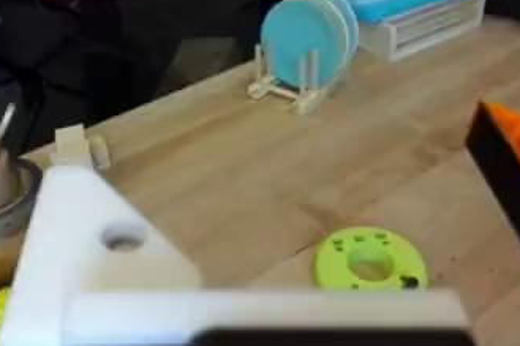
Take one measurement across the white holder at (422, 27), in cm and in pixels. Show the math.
Physical size ≈ 5.9 cm
Edge pixels: (418, 8), (430, 46)
Apparent size = √((430 - 418)² + (46 - 8)²) = 40 px
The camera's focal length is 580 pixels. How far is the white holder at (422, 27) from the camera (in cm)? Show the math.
Depth = focal length · physical size / apparent size = 580 · 5.9 / 40 = 85.5 cm
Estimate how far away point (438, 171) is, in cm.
59.6
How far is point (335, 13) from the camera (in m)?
0.69
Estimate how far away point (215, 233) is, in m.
0.55
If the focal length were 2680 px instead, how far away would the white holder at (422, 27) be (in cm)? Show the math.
Depth = focal length · physical size / apparent size = 2680 · 5.9 / 40 = 395.3 cm
